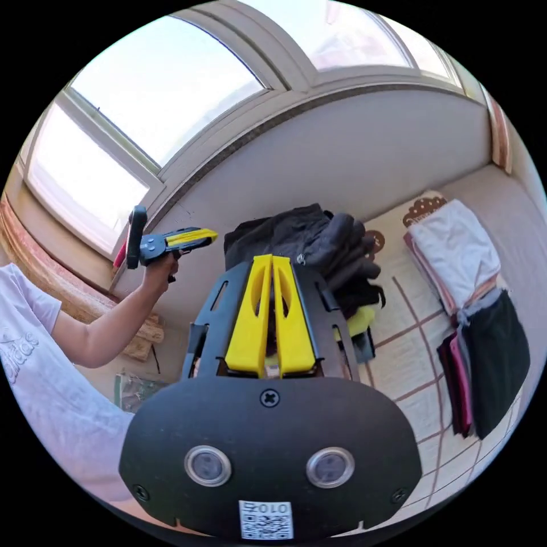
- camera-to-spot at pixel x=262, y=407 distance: 4 centimetres
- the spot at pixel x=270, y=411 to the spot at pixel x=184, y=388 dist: 3 centimetres
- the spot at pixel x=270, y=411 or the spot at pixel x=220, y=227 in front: the spot at pixel x=270, y=411
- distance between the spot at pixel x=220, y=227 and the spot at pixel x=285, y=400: 73 centimetres
